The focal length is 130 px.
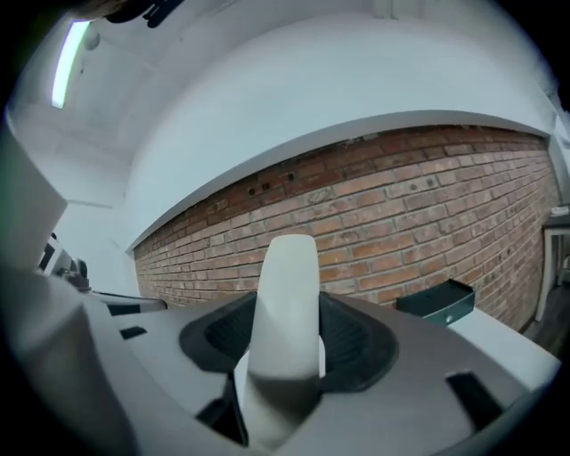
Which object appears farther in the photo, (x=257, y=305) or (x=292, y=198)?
(x=292, y=198)

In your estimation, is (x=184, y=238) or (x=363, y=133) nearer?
(x=363, y=133)

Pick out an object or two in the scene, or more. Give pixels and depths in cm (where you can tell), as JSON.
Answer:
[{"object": "black box", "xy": [435, 303]}, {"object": "handset", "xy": [285, 307], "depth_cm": 8.9}]

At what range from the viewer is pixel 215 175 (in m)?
0.51

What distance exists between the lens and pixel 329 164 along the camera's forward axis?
0.49 metres

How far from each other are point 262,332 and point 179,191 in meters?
0.81

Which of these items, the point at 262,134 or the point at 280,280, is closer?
the point at 280,280

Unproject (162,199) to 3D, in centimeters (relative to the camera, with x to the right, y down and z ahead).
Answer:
(-80.5, -18.3, 68.0)

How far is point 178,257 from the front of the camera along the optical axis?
2.674 feet

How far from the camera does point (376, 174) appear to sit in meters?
0.43

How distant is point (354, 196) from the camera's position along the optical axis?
0.46m

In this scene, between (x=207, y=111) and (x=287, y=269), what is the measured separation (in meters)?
0.98

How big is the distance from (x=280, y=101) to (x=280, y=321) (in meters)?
0.66

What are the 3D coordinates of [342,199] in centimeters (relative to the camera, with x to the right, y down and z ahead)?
(20.6, -10.2, 47.3)

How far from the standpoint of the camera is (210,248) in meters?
0.69

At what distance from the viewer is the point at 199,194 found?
0.60 m

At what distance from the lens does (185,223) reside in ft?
2.61

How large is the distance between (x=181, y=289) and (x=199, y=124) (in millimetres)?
1124
